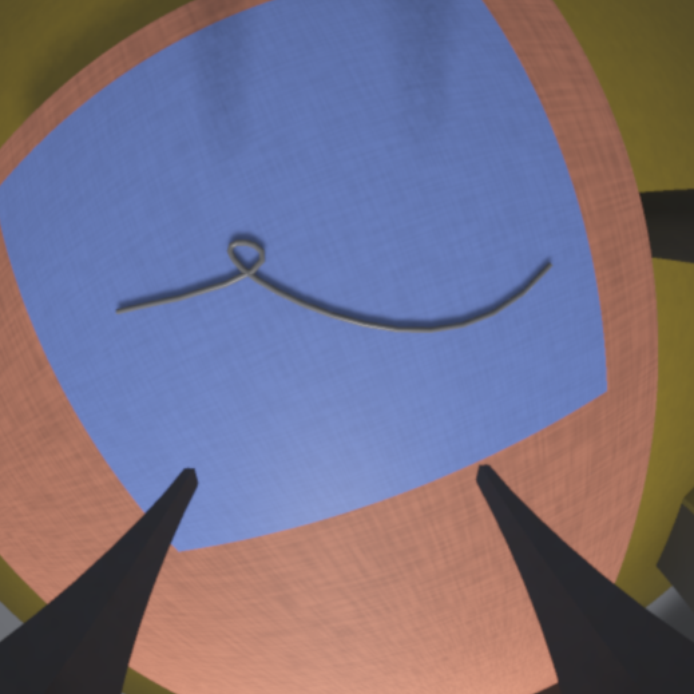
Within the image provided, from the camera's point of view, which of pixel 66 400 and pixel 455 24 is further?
pixel 66 400

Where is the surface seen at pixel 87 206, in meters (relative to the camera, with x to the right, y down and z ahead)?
(-0.168, -0.092, 0.162)

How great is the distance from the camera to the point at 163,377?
0.198m

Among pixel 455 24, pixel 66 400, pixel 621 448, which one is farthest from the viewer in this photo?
pixel 621 448

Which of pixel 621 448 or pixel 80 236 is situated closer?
pixel 80 236

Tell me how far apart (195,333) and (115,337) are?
61 mm

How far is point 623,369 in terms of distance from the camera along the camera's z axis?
8.68 inches

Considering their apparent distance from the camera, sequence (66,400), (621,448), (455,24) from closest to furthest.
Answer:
(455,24) → (66,400) → (621,448)

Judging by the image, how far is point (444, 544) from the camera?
256 millimetres

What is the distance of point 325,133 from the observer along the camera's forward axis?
16.4cm

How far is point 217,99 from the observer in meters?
0.153

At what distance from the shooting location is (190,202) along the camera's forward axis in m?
0.170

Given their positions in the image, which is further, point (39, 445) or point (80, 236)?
point (39, 445)

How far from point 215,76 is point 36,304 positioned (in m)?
0.202

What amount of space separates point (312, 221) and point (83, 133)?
0.581ft

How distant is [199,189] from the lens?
168 mm

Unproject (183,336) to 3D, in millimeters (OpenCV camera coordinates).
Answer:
(-100, -7, 191)

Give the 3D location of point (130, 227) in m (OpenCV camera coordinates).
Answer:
(-0.132, -0.073, 0.170)

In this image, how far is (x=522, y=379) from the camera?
21.3cm

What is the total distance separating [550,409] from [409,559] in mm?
175

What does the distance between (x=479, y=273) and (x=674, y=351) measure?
1.541m

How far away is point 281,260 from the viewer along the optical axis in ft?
0.601

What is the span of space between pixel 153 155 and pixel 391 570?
370 mm
